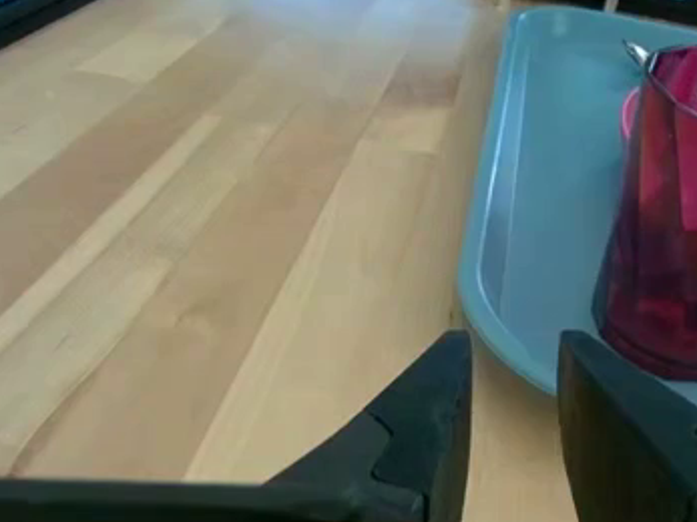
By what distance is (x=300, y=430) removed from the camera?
9.48 inches

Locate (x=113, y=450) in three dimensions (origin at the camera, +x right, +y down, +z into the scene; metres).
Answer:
(-0.076, 0.063, 0.231)

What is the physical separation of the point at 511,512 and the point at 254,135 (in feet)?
0.87

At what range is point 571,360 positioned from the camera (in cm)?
9.0

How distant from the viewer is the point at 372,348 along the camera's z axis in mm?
274

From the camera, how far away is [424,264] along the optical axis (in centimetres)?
31.7

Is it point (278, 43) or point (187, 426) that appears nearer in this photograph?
point (187, 426)

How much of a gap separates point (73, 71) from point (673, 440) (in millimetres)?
449

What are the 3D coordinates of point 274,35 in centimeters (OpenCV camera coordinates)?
(-5.7, -17.9, 52.5)

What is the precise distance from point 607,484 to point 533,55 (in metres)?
0.50

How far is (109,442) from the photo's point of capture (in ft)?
0.77

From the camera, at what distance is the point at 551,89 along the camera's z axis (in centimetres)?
47.7

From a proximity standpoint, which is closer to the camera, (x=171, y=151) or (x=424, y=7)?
(x=171, y=151)

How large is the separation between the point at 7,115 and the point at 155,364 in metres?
0.21

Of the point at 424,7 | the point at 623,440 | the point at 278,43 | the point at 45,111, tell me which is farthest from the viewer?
the point at 424,7

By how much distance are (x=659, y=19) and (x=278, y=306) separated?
0.55m

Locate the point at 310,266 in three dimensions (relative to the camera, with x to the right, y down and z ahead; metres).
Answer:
(-0.016, 0.002, 0.311)

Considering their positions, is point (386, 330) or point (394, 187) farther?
point (394, 187)

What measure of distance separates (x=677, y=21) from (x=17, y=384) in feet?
2.14

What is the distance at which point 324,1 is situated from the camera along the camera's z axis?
0.59m

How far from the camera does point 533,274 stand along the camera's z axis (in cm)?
31.3

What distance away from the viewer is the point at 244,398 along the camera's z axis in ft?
0.82

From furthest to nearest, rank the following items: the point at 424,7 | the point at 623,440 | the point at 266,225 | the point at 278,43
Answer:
the point at 424,7, the point at 278,43, the point at 266,225, the point at 623,440
